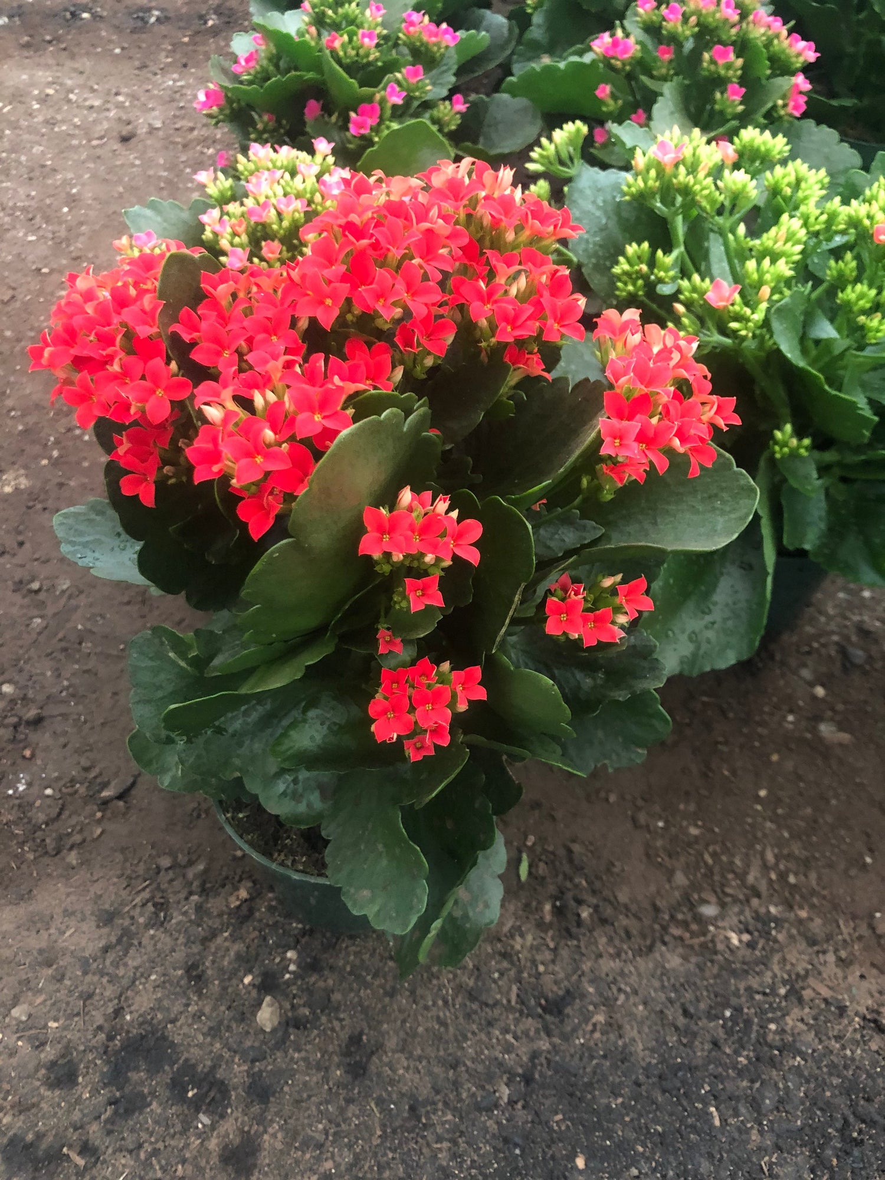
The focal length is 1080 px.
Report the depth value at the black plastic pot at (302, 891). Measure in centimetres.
42.0 cm

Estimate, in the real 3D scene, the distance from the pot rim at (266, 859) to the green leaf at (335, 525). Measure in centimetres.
18.3 cm

